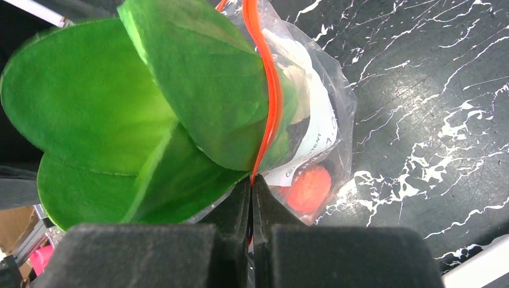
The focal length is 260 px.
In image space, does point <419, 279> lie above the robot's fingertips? No.
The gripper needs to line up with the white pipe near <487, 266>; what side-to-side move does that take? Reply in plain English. About 26.0cm right.
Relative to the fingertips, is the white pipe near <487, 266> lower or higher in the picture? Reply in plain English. In the picture, the white pipe near <487, 266> appears lower than the fingertips.
